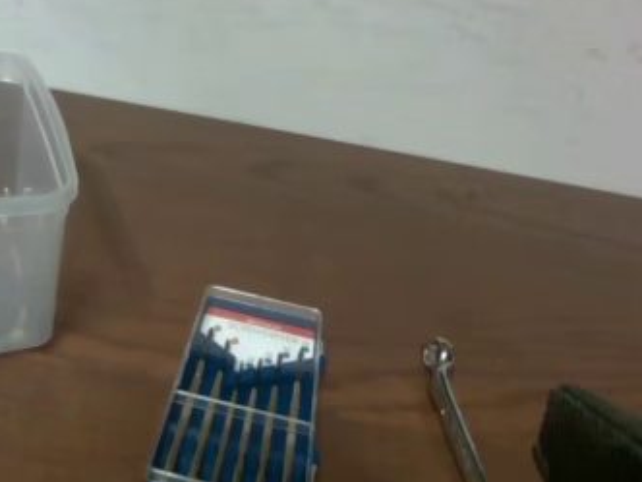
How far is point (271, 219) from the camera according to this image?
0.474 metres

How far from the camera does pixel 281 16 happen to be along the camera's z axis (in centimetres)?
53.6

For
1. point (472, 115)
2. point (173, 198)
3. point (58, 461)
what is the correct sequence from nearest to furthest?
point (58, 461) → point (173, 198) → point (472, 115)

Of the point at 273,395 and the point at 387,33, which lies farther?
the point at 387,33

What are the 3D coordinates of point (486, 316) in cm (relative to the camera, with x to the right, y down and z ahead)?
(10.7, 4.9, 43.6)

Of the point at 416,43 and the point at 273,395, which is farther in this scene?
the point at 416,43

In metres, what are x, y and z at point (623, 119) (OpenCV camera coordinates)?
(0.274, -0.113, 0.610)

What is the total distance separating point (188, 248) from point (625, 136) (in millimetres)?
434

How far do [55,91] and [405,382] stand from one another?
42.7 cm

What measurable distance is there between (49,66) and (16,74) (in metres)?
0.227

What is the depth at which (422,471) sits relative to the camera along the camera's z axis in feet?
1.036

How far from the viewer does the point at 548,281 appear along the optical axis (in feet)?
1.621

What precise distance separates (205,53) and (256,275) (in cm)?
24.5

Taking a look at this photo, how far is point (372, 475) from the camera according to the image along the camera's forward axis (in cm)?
30.5

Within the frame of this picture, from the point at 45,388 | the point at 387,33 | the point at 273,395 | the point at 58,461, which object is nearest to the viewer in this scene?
the point at 58,461

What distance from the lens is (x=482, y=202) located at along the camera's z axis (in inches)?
22.87

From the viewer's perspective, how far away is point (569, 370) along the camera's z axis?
41.0 centimetres

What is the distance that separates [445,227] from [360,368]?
0.654 feet

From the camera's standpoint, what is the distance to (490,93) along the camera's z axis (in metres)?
0.589

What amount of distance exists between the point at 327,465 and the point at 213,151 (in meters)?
0.323

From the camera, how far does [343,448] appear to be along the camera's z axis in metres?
0.315

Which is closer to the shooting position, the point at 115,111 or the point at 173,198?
the point at 173,198

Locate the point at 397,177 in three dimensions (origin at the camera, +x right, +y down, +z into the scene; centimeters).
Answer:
(6.7, -5.9, 58.5)
